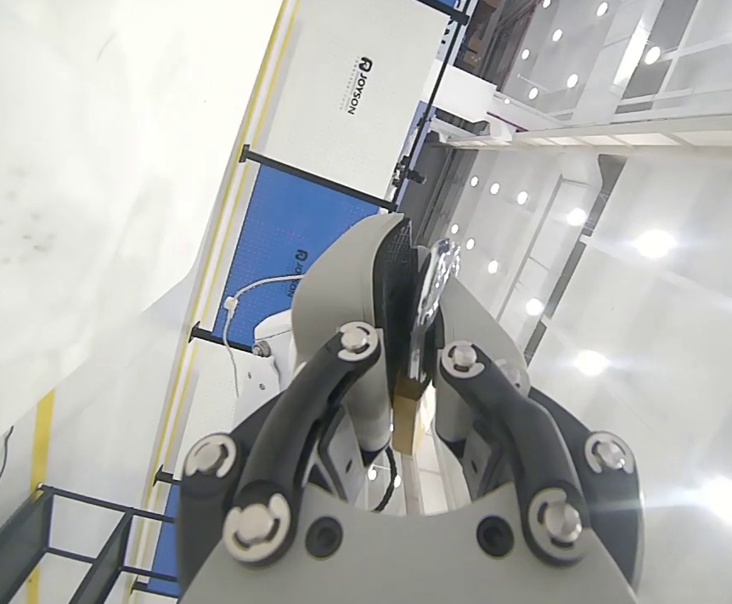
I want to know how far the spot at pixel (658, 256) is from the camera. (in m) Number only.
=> 7.74
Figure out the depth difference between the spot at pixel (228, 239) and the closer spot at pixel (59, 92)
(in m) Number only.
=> 3.13
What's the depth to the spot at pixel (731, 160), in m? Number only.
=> 6.37
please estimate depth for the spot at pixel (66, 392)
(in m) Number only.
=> 1.87
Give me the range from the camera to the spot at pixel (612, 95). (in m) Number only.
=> 8.04
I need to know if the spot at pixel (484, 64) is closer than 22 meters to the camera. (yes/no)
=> yes
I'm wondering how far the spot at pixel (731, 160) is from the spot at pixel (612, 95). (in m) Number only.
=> 2.95
